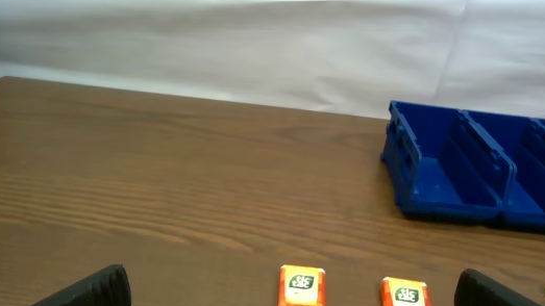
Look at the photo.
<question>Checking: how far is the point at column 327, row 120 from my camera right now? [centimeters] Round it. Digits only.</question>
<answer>59</answer>
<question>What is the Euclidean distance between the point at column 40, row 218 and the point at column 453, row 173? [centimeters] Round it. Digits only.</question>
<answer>48</answer>
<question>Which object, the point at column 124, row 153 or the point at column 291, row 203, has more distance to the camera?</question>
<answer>point at column 124, row 153</answer>
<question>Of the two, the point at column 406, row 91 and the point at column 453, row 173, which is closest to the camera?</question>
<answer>point at column 453, row 173</answer>
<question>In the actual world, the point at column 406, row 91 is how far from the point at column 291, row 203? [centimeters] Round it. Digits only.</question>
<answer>32</answer>
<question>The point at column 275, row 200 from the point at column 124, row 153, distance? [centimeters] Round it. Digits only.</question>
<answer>21</answer>
